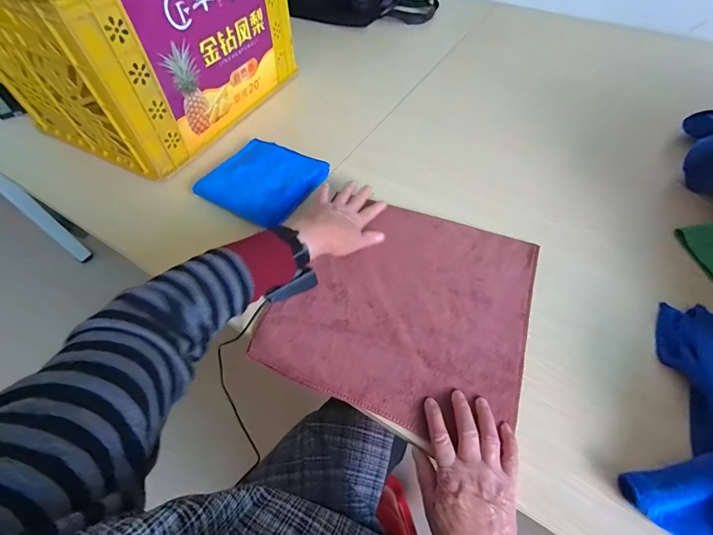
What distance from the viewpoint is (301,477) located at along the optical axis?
0.482 metres

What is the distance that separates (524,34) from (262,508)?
1298mm

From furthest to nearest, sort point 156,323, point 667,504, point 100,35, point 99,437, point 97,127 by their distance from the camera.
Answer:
point 97,127
point 100,35
point 667,504
point 156,323
point 99,437

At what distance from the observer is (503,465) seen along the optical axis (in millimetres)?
358

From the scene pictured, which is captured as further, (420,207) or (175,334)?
(420,207)

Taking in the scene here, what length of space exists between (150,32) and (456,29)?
0.892m

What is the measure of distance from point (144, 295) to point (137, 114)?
16.88 inches

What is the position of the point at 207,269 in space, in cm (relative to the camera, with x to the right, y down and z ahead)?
(-14.4, 0.2, 34.4)

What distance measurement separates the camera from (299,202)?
0.599m

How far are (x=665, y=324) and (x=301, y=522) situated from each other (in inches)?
19.82

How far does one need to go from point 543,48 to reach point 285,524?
126.4cm

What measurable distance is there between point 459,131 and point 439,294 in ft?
1.564

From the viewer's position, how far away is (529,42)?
1035 mm

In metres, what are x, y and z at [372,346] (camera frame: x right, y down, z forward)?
(0.020, 0.100, 0.447)

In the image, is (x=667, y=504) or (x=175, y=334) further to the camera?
(x=667, y=504)

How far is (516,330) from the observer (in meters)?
0.453

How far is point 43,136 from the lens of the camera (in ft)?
2.474

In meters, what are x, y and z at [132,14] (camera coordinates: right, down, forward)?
(-0.320, -0.362, 0.506)

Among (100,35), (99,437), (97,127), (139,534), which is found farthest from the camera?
(97,127)

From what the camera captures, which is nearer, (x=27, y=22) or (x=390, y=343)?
(x=390, y=343)

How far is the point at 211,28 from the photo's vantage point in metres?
0.623

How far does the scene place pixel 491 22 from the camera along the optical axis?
1069 mm

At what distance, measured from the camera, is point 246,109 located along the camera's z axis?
0.792 m
